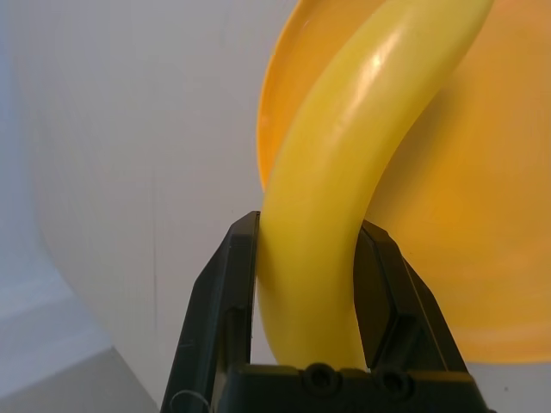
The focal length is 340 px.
Relative to the camera, the point at (347, 265) sits at a depth of 4.5 inches.
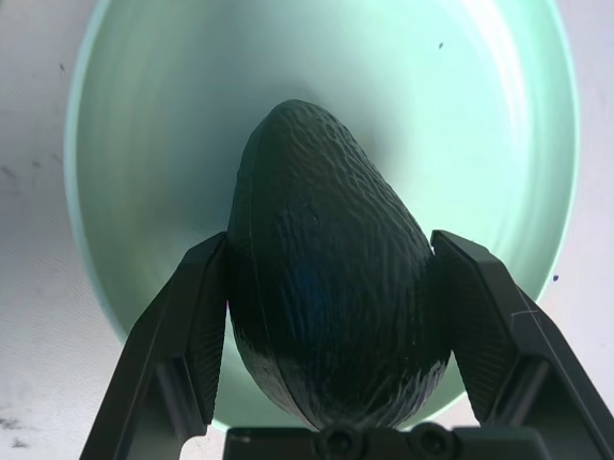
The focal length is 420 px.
Relative to the camera, the point at (31, 112) sits at a depth of 4.4 inches.
